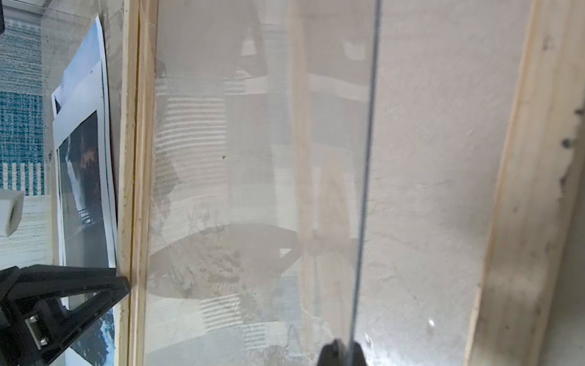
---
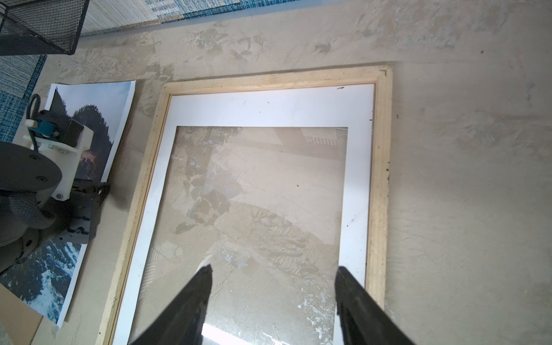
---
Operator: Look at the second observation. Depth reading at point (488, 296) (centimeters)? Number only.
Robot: 16.6
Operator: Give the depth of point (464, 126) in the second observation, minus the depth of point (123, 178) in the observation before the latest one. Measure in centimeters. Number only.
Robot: -14.7
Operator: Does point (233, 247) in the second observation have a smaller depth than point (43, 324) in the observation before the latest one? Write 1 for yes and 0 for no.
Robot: 1
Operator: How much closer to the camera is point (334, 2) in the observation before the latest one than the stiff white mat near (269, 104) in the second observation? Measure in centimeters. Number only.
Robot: 11.9
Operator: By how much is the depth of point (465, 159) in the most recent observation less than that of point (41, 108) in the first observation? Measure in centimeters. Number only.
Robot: 65.9
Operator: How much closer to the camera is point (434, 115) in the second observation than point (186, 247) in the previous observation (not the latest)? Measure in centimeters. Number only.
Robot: 7.2
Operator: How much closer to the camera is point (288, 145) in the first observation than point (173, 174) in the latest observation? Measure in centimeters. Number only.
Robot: 11.8
